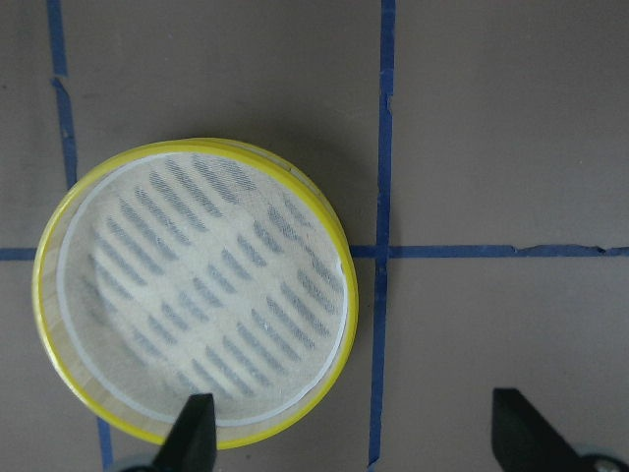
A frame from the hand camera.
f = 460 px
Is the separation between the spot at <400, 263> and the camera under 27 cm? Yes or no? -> No
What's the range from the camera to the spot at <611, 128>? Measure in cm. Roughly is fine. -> The camera is 34 cm from the spot at <611, 128>.
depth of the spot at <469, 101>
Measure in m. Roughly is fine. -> 0.34 m, roughly.
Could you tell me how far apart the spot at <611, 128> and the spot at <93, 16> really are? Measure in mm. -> They're about 388 mm apart.
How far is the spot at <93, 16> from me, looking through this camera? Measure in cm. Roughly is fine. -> About 32 cm.
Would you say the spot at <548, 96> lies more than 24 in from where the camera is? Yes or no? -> No
